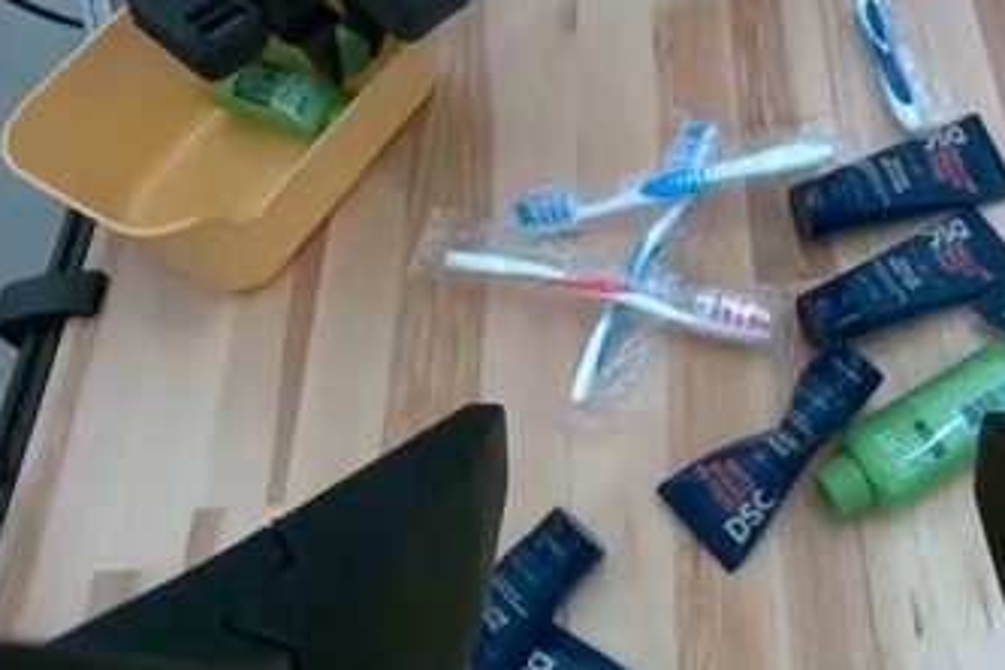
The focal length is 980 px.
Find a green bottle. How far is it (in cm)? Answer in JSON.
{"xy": [906, 448], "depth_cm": 38.4}
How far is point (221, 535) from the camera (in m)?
0.440
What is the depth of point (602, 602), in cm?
39.9
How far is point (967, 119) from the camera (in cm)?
47.2
